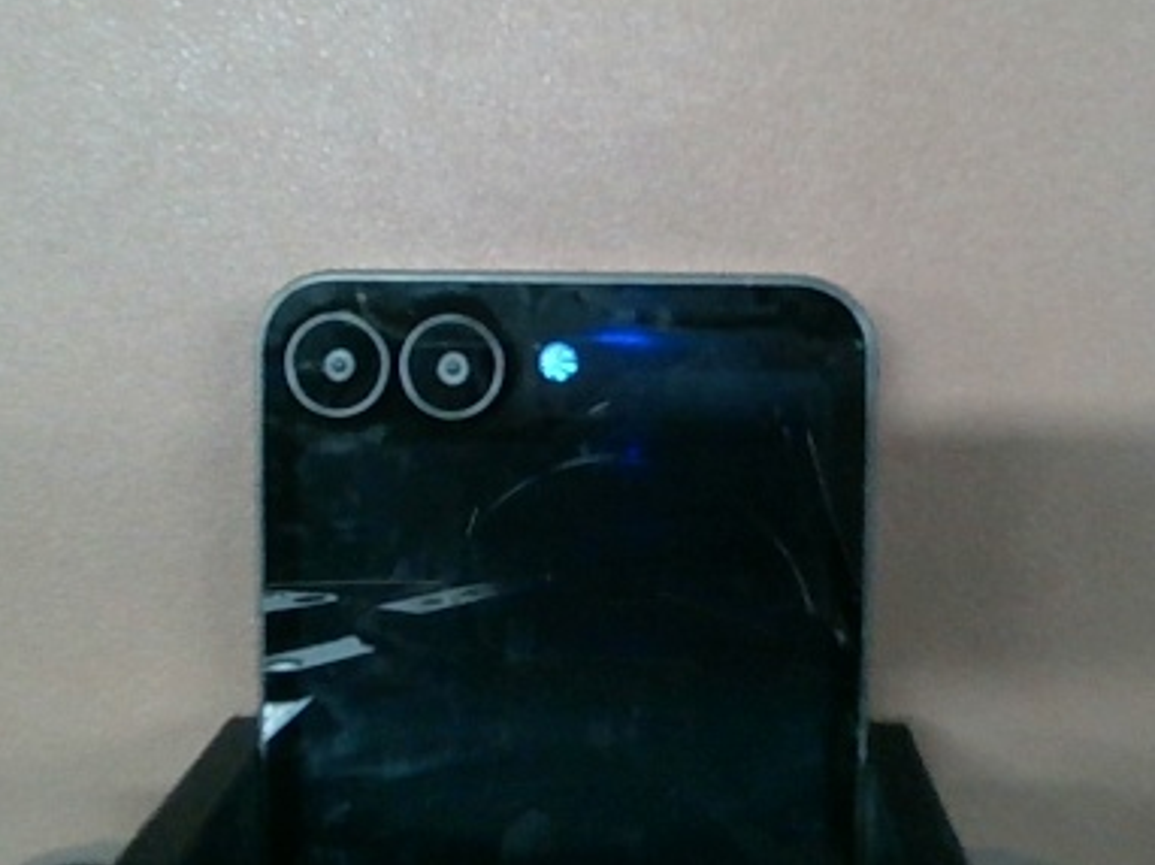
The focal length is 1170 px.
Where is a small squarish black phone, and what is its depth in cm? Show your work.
Location: (569, 503)
Edges: (265, 610), (864, 620)
Span in the image = sqrt((864 - 265)^2 + (620 - 610)^2) = 599 px
True span ≈ 7.0 cm
Distance = focal length * true span / span in the image = 1170 * 7.0 / 599 = 13.7 cm
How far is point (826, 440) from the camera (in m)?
0.136
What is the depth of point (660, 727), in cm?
13.6
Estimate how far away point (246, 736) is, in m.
0.145
